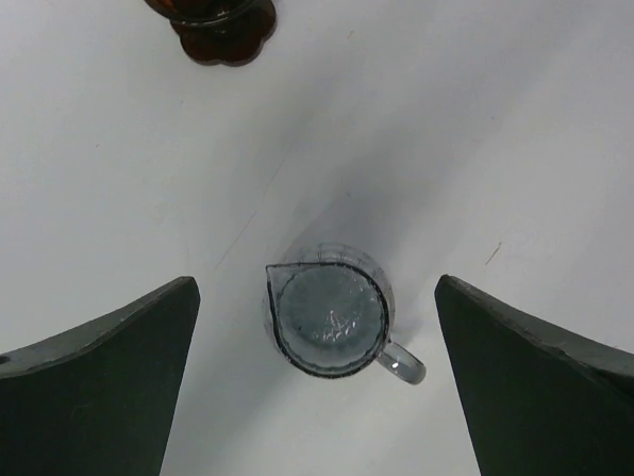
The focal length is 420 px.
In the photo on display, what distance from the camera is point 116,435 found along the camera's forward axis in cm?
9.2

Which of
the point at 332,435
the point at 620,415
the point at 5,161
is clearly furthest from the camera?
the point at 5,161

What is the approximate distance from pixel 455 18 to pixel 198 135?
0.262 metres

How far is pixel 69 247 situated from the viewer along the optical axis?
1.215 ft

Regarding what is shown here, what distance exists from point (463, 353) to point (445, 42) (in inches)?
13.55

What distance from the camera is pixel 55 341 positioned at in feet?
0.286

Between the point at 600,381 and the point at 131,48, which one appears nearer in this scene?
the point at 600,381

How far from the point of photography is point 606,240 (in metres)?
0.365

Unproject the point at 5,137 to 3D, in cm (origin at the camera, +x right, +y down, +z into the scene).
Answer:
(-28.6, -9.2, 37.9)

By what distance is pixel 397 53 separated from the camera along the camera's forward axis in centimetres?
38.1

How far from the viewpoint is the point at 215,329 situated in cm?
36.2

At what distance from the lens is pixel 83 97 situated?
38.2 cm

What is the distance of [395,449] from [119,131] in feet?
1.222

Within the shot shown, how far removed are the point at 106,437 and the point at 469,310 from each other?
0.314 ft

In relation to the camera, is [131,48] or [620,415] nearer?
[620,415]

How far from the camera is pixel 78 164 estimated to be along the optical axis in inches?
14.81

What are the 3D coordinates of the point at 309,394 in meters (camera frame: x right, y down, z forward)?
(-0.007, 0.134, 0.357)

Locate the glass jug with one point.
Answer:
(315, 289)
